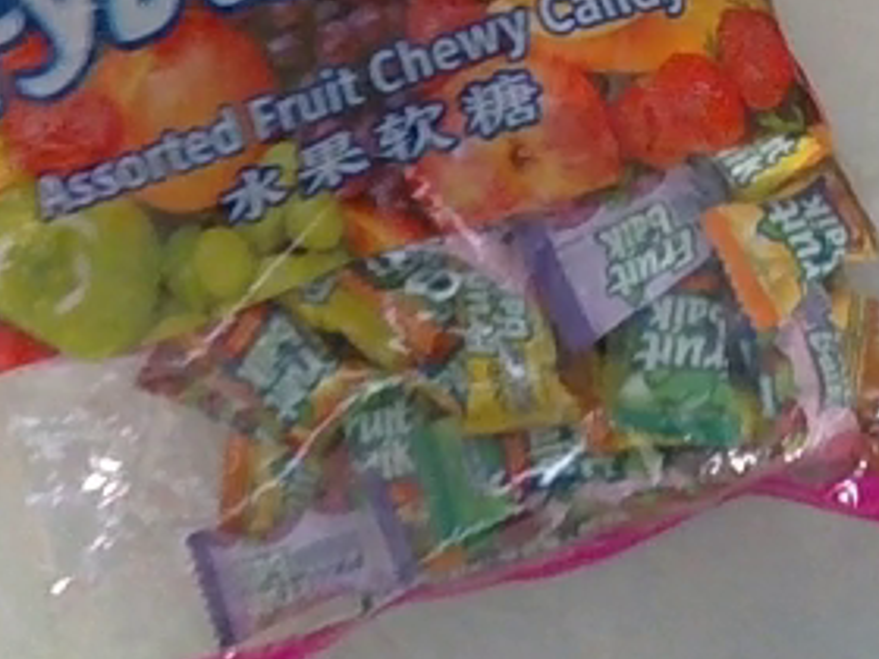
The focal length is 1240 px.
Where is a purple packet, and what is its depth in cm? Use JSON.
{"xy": [601, 262], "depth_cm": 24.8}
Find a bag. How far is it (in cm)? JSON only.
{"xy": [412, 243], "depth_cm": 25.1}
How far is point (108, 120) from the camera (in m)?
0.257
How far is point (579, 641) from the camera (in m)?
0.292
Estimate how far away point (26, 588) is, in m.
0.328
